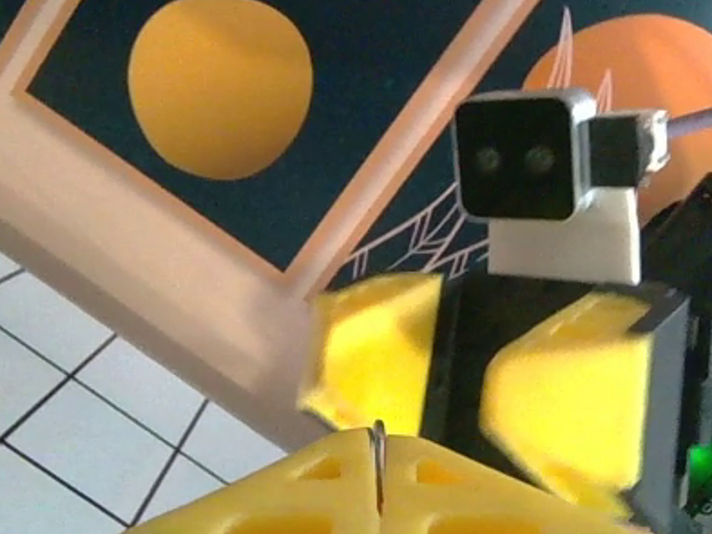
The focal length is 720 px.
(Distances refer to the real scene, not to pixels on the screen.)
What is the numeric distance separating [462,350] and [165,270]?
1.756ft

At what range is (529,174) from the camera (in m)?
0.228

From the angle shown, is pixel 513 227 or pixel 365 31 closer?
pixel 513 227

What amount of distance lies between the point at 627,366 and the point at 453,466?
0.286 feet

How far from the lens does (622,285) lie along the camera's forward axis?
20.5 cm

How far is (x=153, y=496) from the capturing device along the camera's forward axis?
1.670ft

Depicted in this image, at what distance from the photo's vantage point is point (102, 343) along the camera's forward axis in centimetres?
62.3

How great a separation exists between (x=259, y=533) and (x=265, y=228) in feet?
2.112

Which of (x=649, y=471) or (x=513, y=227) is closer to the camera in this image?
(x=649, y=471)

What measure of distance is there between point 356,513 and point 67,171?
701 millimetres

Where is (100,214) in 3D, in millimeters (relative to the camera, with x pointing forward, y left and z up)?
(712, 254, 53)

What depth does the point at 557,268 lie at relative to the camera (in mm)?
231

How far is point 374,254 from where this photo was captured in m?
0.711

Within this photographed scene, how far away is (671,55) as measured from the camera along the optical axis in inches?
25.41

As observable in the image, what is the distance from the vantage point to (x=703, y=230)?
0.273m

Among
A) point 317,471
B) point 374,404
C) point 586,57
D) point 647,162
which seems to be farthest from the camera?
point 586,57

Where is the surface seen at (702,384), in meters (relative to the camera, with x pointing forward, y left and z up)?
(0.207, -0.100, -0.034)
